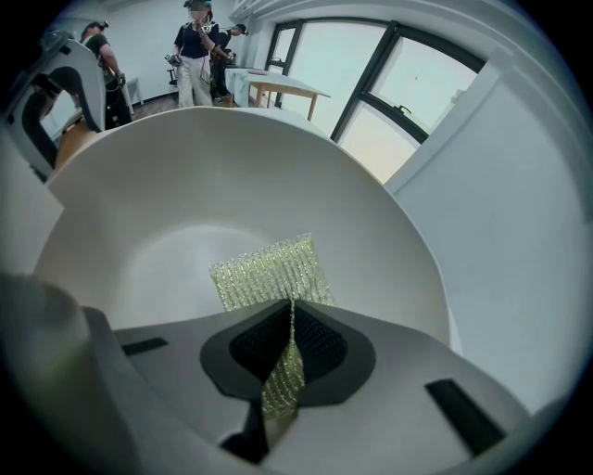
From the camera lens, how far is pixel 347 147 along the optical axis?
1.420 metres

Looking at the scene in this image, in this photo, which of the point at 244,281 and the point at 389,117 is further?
the point at 389,117

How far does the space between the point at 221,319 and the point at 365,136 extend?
5.677 ft

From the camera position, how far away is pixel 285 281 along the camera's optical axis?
0.420 ft

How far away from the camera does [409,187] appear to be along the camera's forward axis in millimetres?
836

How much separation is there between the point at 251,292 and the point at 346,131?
6.079 ft

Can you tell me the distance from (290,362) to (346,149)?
1.839 meters

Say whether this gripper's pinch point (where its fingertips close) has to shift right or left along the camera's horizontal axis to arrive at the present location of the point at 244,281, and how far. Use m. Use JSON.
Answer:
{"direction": "left", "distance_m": 0.041}

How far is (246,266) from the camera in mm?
127

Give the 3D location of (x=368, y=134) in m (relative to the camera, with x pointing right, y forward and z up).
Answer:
(0.753, 1.166, 1.012)

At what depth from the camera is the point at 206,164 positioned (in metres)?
0.118

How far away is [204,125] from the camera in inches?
3.66

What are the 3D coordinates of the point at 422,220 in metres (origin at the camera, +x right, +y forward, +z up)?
(0.934, 0.819, 0.097)

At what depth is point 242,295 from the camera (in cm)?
12.2

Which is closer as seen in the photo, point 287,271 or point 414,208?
point 287,271

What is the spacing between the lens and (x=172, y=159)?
0.100 meters

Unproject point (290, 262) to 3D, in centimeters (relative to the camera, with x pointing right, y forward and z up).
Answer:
(-0.4, 13.1, -2.7)

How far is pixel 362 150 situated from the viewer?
1289mm

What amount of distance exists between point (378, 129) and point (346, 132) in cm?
39.2

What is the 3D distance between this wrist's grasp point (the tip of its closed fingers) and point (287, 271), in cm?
2.9

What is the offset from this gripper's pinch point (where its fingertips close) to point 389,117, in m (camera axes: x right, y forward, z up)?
(0.856, 0.788, 1.095)

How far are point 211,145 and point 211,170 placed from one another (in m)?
0.025

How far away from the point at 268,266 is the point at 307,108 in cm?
237.5
